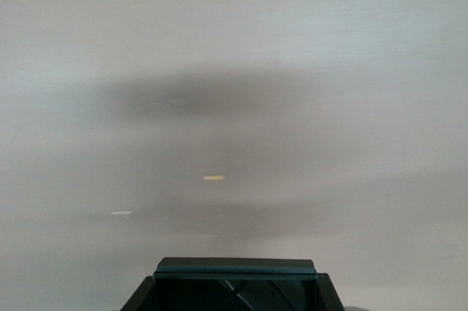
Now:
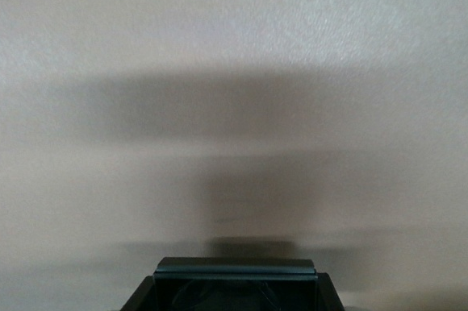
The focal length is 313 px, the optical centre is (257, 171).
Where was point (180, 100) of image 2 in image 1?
[430, 184]
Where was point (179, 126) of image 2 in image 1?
[426, 200]
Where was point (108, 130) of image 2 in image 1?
[377, 202]
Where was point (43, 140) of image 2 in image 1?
[331, 209]
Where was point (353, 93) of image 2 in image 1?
out of view
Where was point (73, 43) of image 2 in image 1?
[367, 152]
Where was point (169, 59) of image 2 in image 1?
[428, 161]
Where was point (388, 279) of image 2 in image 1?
out of view
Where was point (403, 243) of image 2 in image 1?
out of view
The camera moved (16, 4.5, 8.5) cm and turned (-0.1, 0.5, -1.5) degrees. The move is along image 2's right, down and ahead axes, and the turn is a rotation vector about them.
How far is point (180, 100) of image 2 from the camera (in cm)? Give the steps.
In image 1: (430, 184)
Lens distortion: small
With the camera's turn undone = (430, 184) rotated by (0.1, -0.5, 1.5) degrees = (426, 188)
Disparity in x = 426 - 180 = 246 px
Pixels from centre = 426 - 257 = 169 px
Depth = (focal length * move right - pixels from centre * move ahead) / disparity = (313 * 16 - 169 * 8.5) / 246 = (5008 - 1436.5) / 246 = 3571.5 / 246 = 14.5 cm
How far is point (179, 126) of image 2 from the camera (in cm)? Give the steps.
In image 1: (426, 200)
Lens distortion: small
With the camera's turn undone = (426, 200) rotated by (0.1, -0.5, 1.5) degrees = (422, 204)
Disparity in x = 422 - 179 = 243 px
Pixels from centre = 422 - 257 = 165 px
Depth = (focal length * move right - pixels from centre * move ahead) / disparity = (313 * 16 - 165 * 8.5) / 243 = (5008 - 1402.5) / 243 = 3605.5 / 243 = 14.8 cm
